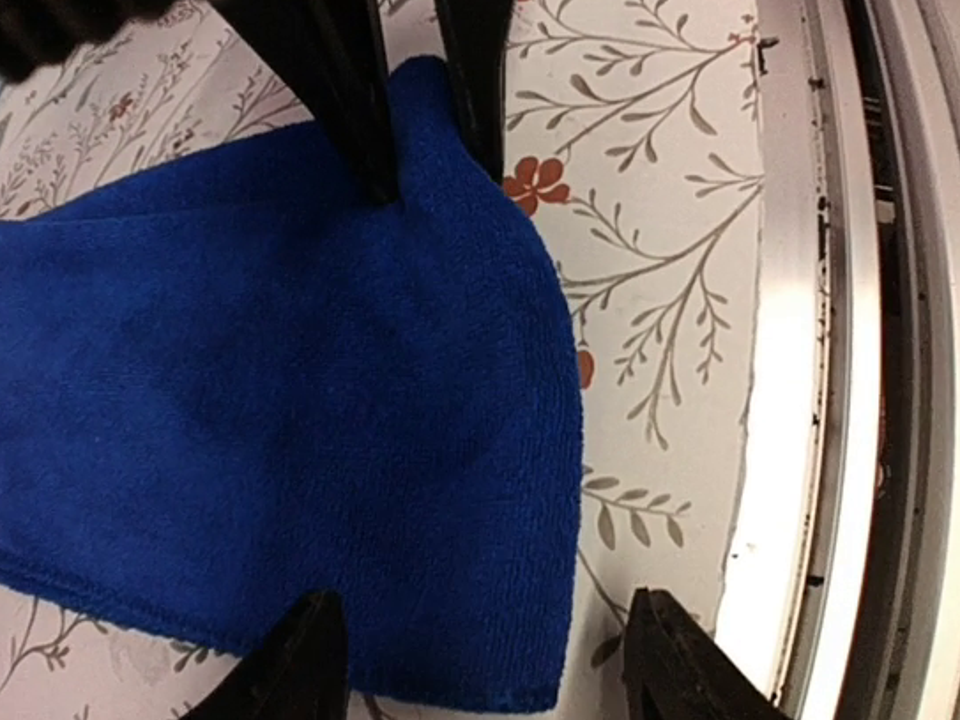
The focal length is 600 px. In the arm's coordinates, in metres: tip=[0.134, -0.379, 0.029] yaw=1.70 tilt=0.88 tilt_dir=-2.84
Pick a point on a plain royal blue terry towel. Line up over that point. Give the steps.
Plain royal blue terry towel: pixel (228, 390)
Spot straight below the gripper: (494, 617)
Offset right in the image ≈ -0.065 m
Offset up in the image ≈ 0.048 m
Image right, in the arm's axes = (cos(yaw), sin(yaw)) = (cos(1.70), sin(1.70)) = (-0.129, 0.992)
Image up, in the arm's axes = (-sin(yaw), cos(yaw)) = (-0.992, -0.129)
Move = offset right · image right + offset up · image up = -0.065 · (-0.129, 0.992) + 0.048 · (-0.992, -0.129) = (-0.039, -0.071) m
Goal = tip + move = (0.134, -0.379) + (-0.039, -0.071) = (0.095, -0.450) m
Length of the move = √((-0.039)² + (-0.071)²) = 0.081 m
Lined up already (within 0.02 m)? 0.081 ≥ 0.02, so no
